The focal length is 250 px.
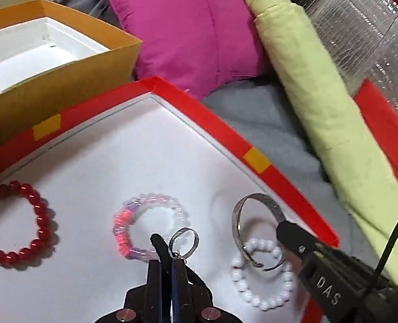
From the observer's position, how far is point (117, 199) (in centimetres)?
17.1

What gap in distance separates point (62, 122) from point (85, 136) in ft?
0.086

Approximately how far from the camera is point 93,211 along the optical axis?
0.156 metres

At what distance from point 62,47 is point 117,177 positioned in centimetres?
20.1

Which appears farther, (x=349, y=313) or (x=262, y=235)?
(x=262, y=235)

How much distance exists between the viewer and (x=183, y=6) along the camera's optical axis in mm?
272

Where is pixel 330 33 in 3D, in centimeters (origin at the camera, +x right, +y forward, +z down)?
(52.1, 76.0, -51.4)

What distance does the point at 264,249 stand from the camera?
20.3 cm

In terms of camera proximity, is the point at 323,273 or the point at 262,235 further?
the point at 262,235

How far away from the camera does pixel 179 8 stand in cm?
27.0

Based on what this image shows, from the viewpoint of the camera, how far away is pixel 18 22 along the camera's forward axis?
22.3 cm

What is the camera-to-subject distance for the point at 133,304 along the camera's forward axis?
0.257ft

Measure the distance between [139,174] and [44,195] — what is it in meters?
0.077

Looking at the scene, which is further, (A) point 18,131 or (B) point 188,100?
(B) point 188,100

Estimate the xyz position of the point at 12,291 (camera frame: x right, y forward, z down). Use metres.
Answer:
(-0.109, 0.098, 0.073)

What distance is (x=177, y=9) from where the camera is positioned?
0.882 ft

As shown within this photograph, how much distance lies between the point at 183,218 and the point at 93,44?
8.29 inches

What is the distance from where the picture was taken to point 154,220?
0.174m

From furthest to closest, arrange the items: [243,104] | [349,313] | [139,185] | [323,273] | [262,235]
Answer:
[243,104] → [262,235] → [139,185] → [323,273] → [349,313]

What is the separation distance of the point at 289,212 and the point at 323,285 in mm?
153

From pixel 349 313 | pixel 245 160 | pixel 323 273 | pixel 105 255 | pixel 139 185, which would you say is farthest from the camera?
pixel 245 160

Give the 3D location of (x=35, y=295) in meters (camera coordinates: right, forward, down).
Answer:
(-0.095, 0.104, 0.076)

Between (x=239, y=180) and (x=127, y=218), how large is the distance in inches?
4.84
